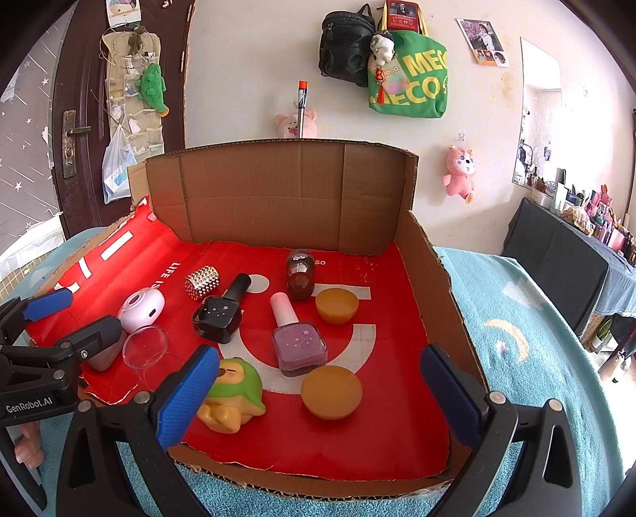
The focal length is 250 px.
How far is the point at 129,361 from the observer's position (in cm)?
14.8

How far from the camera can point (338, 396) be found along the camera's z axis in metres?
0.132

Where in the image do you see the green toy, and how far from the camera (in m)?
[232, 394], 0.112 m

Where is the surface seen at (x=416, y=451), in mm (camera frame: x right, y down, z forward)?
(57, 102, 106)

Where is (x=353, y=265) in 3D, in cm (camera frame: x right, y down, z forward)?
(4.2, -1.2, 28.4)

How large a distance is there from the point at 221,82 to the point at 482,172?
53.53 inches

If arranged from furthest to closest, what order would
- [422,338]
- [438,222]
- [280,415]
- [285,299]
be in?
[438,222]
[285,299]
[422,338]
[280,415]

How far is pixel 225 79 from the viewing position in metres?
0.854

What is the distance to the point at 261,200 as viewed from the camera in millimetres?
279

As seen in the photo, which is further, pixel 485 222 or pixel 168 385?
pixel 485 222

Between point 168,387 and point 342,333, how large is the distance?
0.150 m

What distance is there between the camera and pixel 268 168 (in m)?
0.257

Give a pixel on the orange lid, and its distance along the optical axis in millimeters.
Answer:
(332, 392), 134 millimeters

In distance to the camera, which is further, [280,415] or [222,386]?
[280,415]

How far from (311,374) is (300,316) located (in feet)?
0.246

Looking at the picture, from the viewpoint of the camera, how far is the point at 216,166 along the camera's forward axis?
25.8 centimetres

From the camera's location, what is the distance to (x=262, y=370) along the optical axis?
16.3 cm

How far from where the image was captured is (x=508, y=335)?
19.5cm

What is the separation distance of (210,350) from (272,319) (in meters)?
0.111
